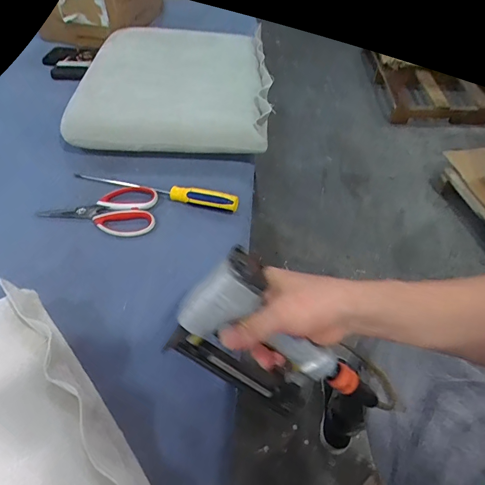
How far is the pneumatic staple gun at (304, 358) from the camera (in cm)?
39.9
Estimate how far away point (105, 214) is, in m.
0.560
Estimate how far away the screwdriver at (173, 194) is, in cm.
59.7
